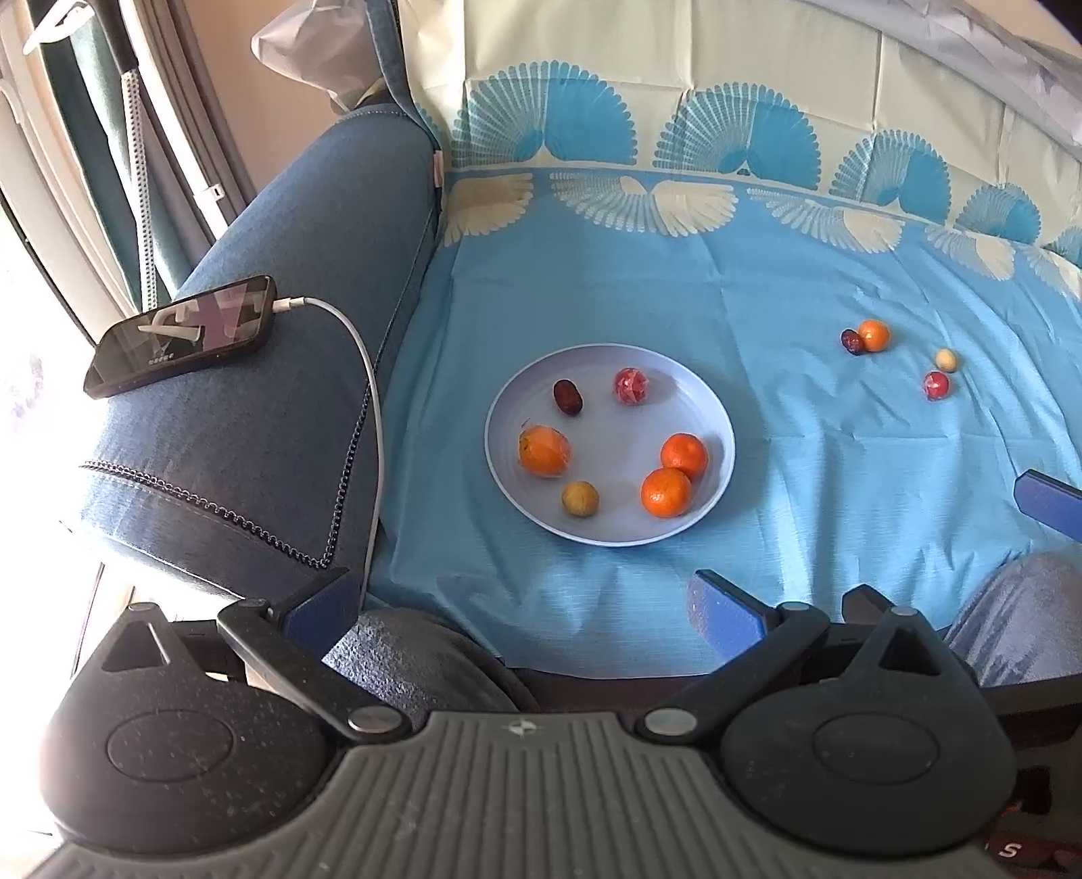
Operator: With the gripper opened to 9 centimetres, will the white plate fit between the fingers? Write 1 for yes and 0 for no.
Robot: 0
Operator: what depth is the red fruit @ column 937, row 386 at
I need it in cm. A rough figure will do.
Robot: 40 centimetres
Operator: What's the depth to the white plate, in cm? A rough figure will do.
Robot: 41 centimetres
